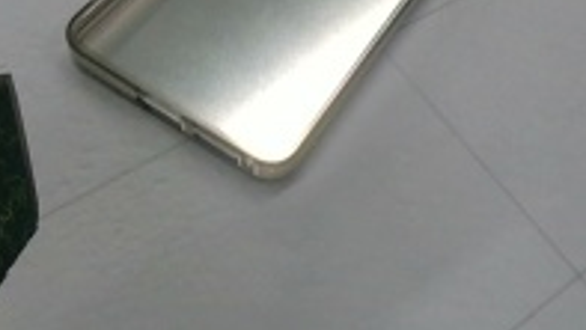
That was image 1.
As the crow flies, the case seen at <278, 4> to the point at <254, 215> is 7 centimeters.
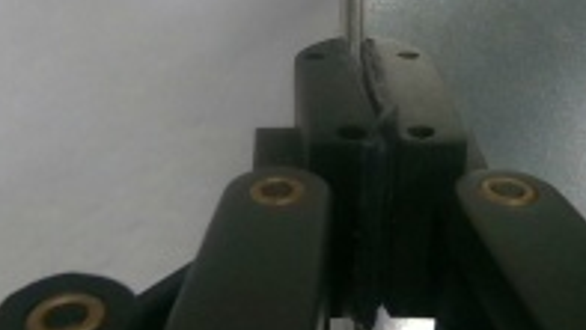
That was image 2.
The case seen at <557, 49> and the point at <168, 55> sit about 10 centimeters from each other.
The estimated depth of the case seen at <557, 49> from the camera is 15 centimeters.
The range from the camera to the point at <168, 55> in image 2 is 17 centimeters.
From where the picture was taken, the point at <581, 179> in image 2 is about 14 centimeters away.
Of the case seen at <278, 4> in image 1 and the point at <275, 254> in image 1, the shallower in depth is the point at <275, 254> in image 1.
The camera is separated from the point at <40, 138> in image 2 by 16 centimeters.
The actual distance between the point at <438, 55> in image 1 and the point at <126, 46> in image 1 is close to 10 centimeters.
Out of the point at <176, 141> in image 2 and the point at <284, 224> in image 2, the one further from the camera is the point at <176, 141> in image 2.
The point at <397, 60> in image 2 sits 11 centimeters from the camera.
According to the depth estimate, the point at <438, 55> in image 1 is 20 centimeters from the camera.
